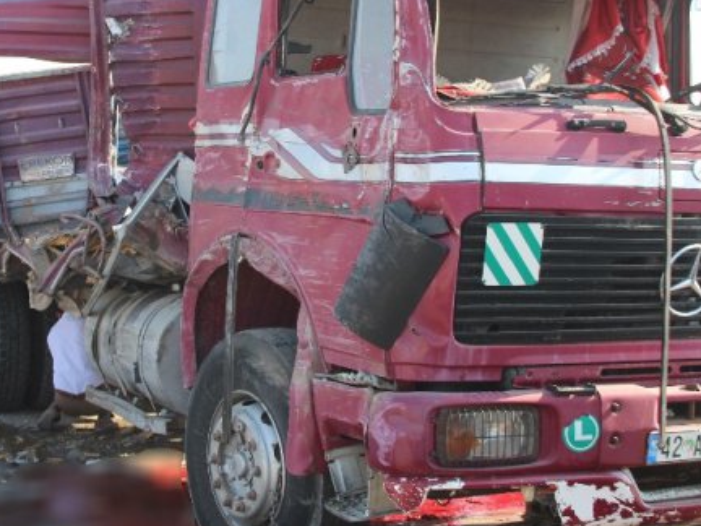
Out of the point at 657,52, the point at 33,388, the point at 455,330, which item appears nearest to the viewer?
the point at 455,330

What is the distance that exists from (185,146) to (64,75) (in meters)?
1.41

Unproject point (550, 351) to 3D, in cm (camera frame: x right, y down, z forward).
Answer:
(69, 30, 402)

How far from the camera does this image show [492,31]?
566 centimetres

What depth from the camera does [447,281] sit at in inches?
150

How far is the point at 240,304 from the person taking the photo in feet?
16.8

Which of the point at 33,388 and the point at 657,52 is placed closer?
the point at 657,52

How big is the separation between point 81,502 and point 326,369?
2.75m

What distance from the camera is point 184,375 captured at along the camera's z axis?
5.62 meters

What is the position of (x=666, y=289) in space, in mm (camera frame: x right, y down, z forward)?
(1093, 93, 4079)

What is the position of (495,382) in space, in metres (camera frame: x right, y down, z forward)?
(0.50, 0.41, 3.99)

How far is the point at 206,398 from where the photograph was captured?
5113mm

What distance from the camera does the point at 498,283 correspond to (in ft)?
12.8

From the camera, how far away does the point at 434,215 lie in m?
3.82

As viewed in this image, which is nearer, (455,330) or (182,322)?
(455,330)

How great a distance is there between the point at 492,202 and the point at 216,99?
6.25ft

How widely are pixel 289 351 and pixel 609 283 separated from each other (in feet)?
4.35

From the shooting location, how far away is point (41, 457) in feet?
24.5

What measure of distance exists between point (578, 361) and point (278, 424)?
1203 mm

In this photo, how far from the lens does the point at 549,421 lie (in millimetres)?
3917

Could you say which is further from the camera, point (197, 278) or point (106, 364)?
point (106, 364)

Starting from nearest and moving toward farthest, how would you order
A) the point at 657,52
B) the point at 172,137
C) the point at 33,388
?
1. the point at 657,52
2. the point at 172,137
3. the point at 33,388

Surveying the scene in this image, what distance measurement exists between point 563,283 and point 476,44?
1.99 m
